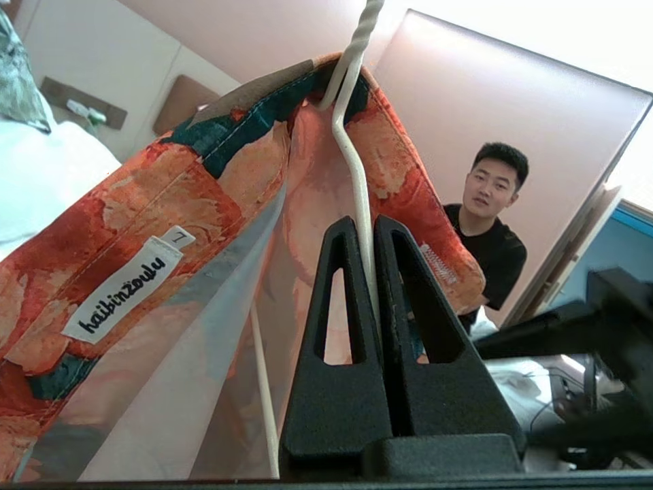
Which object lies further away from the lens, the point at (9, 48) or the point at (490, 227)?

The point at (490, 227) is more distant.

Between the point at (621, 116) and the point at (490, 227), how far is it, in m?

I get 1.27 m.

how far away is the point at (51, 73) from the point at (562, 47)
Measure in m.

It's about 2.34 m.

